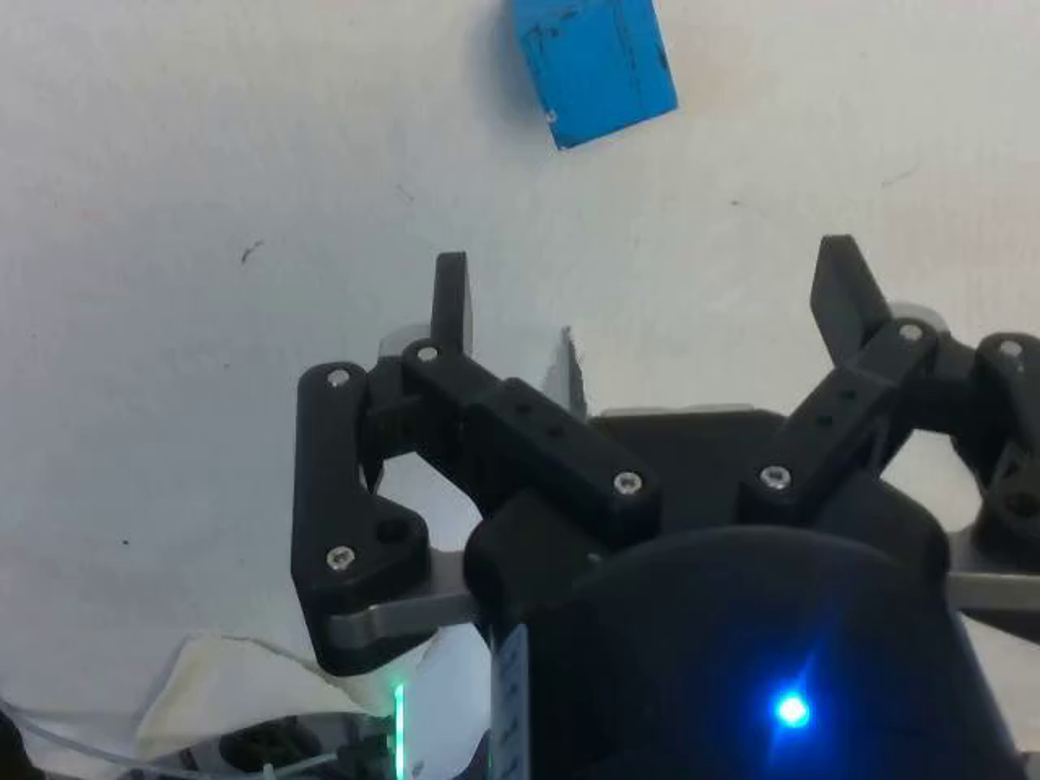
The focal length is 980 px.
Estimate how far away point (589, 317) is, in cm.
49.4
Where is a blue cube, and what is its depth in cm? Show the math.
Pixel: (592, 64)
Edges: (529, 77), (663, 44)
Apparent size = √((663 − 529)² + (77 − 44)²) = 138 px
True size ≈ 5.0 cm
Distance = focal length × true size / apparent size = 980 × 5.0 / 138 = 35.5 cm
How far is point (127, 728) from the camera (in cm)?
67.8
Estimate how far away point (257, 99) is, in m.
0.416
